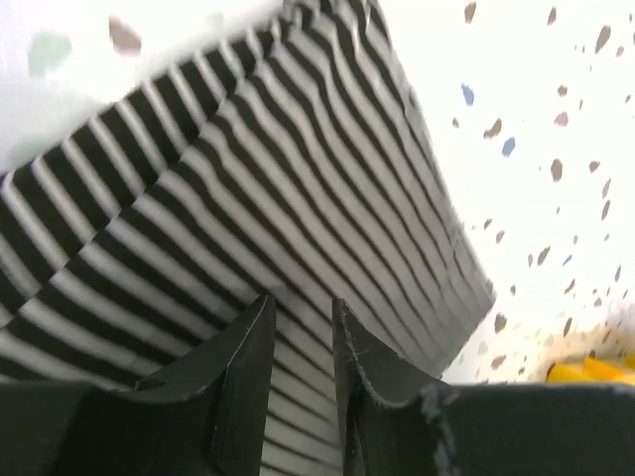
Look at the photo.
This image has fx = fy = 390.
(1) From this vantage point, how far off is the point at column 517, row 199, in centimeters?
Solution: The point at column 517, row 199 sits about 27.9 cm away.
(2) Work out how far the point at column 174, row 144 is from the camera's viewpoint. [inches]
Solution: Looks like 5.6 in.
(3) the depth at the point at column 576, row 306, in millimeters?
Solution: Roughly 383 mm from the viewpoint.
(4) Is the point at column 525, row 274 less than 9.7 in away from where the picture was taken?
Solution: No
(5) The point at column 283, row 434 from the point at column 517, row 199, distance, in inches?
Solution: I get 8.7 in.
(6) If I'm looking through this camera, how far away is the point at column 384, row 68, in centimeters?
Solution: About 17.7 cm from the camera.
